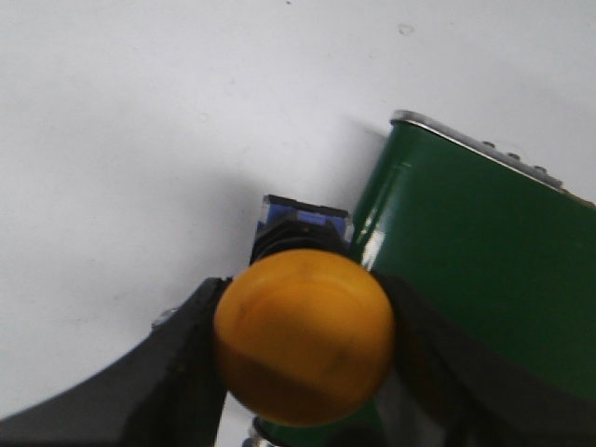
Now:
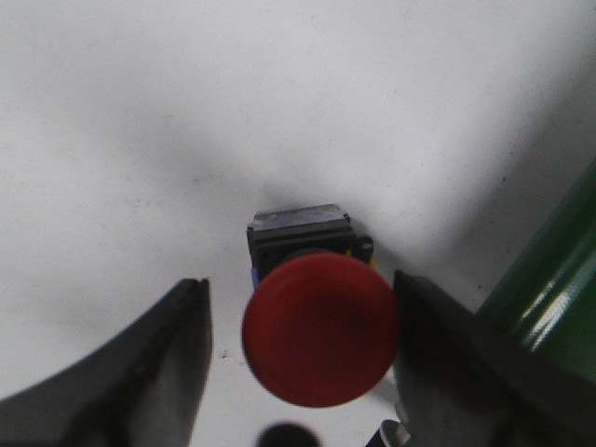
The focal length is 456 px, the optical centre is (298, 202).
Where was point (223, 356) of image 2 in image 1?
hidden
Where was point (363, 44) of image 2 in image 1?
[211, 187]
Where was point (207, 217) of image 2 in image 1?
[128, 324]
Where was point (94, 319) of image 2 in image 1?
hidden
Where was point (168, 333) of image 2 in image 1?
on the gripper
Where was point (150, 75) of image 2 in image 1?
[73, 239]
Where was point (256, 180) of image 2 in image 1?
[158, 291]
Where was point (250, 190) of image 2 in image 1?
[155, 299]
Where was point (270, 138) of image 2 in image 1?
[162, 261]
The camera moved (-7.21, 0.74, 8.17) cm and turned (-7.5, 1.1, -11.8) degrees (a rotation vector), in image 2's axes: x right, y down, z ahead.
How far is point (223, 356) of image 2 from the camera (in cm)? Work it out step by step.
Same point in image 1: hidden, so can't triangulate
Depth by eye ≈ 18.9 cm
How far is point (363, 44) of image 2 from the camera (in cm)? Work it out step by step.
Same point in image 1: (211, 187)
Lens distortion: small
Corrected for the turn = (211, 187) rotated by (7.5, -1.1, 11.8) degrees = (212, 108)
Parallax in x = 212 - 363 = -151 px
Pixels from centre = 212 - 298 = -86 px
Depth = (focal length · move right - pixels from centre · move ahead) / parallax = (456 · (-7.21) - (-86) · 8.17) / (-151) = (-3287.76 - (-702.62)) / (-151) = -2585.14 / (-151) = 17.1 cm
